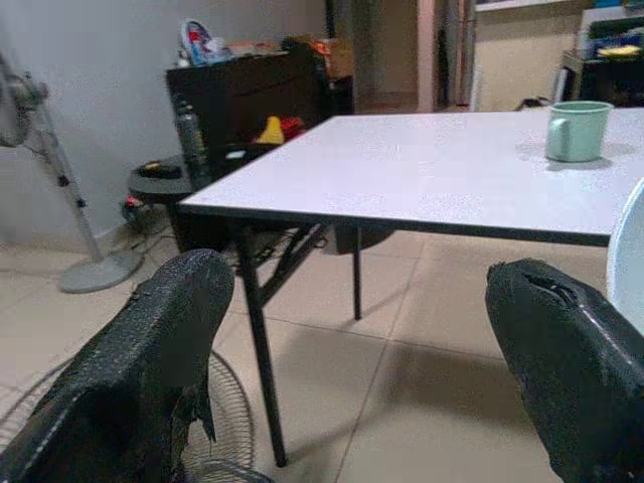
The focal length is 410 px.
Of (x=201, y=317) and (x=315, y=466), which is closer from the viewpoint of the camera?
(x=201, y=317)

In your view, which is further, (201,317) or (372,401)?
(372,401)

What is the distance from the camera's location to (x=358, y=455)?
0.95 metres

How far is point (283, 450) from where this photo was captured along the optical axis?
36.22 inches

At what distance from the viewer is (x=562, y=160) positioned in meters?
0.64

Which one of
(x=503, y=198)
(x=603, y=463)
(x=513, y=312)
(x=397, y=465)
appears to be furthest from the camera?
(x=397, y=465)

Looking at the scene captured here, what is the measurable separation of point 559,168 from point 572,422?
0.64 meters

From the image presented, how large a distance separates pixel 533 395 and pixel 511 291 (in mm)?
21

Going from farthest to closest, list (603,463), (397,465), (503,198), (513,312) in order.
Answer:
(397,465), (503,198), (513,312), (603,463)

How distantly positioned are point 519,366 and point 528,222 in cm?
42.9

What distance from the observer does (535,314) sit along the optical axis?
8.0cm

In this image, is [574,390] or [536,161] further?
[536,161]

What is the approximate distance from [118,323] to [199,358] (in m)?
0.02

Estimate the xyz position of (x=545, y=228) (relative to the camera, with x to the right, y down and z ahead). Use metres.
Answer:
(0.240, -0.015, 0.449)

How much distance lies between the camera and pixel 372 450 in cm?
95.2

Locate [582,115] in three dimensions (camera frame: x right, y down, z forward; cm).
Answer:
(37.7, -18.8, 60.4)

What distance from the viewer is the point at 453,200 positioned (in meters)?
0.55

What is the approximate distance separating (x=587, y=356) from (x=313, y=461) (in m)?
1.00

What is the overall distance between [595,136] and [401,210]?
0.34 metres

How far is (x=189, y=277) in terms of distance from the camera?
0.08m

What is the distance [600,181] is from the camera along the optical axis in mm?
557

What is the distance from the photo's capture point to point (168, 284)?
0.07 m

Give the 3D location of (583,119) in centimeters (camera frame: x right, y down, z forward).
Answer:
(38.0, -18.3, 60.6)
